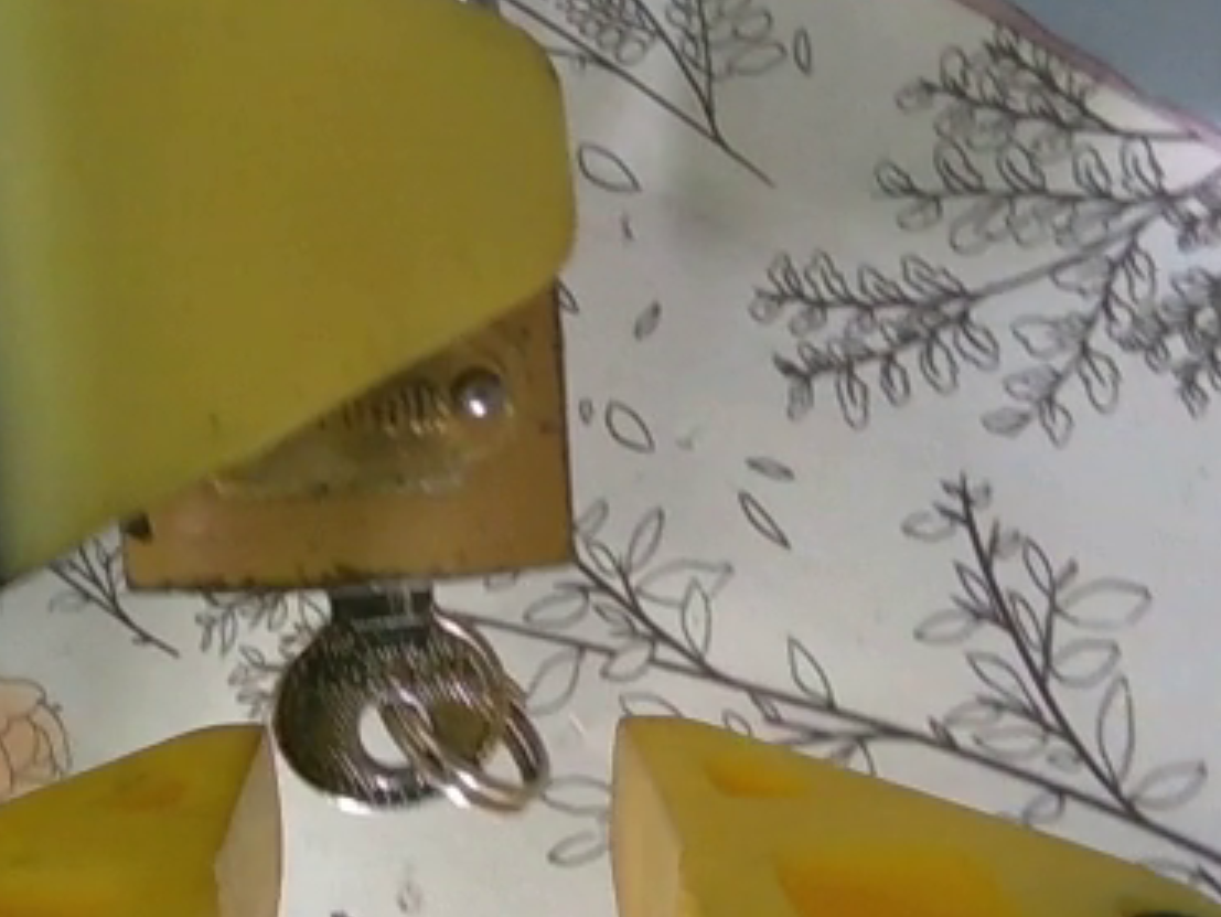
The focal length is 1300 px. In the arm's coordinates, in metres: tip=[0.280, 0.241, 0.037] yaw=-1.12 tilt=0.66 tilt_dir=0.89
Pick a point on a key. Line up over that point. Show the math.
Key: pixel (402, 706)
Going straight down, the gripper lands at: (446, 786)
Error right in the picture ≈ 0.000 m
Error up in the picture ≈ 0.007 m
Picture right, in the arm's axes = (cos(yaw), sin(yaw)) = (cos(-1.12), sin(-1.12)) = (0.436, -0.900)
Picture up, in the arm's axes = (-sin(yaw), cos(yaw)) = (0.900, 0.436)
Move = error right × picture right + error up × picture up = 0.000 × (0.436, -0.900) + 0.007 × (0.900, 0.436) = (0.006, 0.003) m
Target = tip + move = (0.280, 0.241) + (0.006, 0.003) = (0.286, 0.244) m
Distance to move = √(0.006² + 0.003²) = 0.007 m
Lined up already (within 0.02 m)? 0.007 < 0.02, so yes
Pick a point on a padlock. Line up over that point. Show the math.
Padlock: pixel (415, 468)
Going straight down, the gripper lands at: (446, 786)
Error right in the picture ≈ 0.003 m
Error up in the picture ≈ 0.023 m
Picture right, in the arm's axes = (cos(yaw), sin(yaw)) = (cos(-1.12), sin(-1.12)) = (0.436, -0.900)
Picture up, in the arm's axes = (-sin(yaw), cos(yaw)) = (0.900, 0.436)
Move = error right × picture right + error up × picture up = 0.003 × (0.436, -0.900) + 0.023 × (0.900, 0.436) = (0.022, 0.007) m
Target = tip + move = (0.280, 0.241) + (0.022, 0.007) = (0.302, 0.248) m
Distance to move = √(0.022² + 0.007²) = 0.023 m
Lined up already (within 0.02 m)? 0.023 ≥ 0.02, so no
